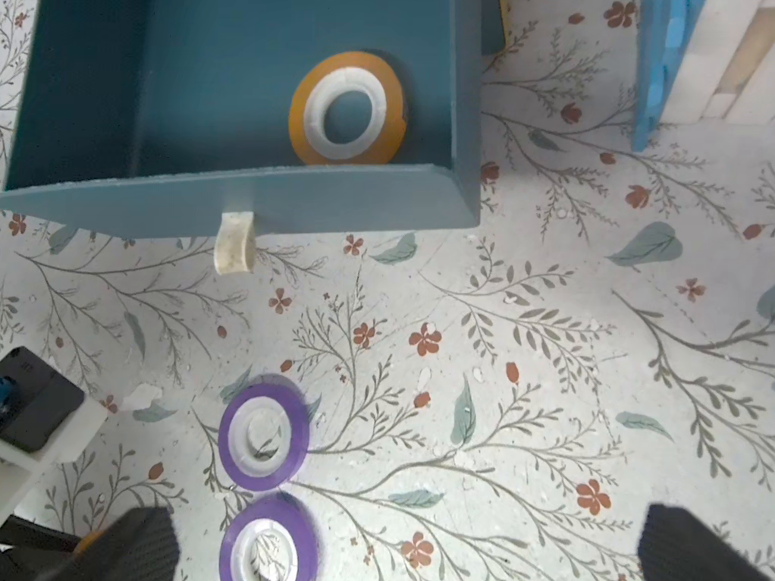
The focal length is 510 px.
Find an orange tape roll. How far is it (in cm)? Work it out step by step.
Location: (354, 70)
Edges: (291, 108), (404, 108)
Span in the image = 404 − 291 = 113 px
Physical span ≈ 5.3 cm
Distance = focal length × physical span / span in the image = 510 × 5.3 / 113 = 23.9 cm
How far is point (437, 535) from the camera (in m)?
0.25
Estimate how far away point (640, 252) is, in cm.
25.6
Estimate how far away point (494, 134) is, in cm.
29.3
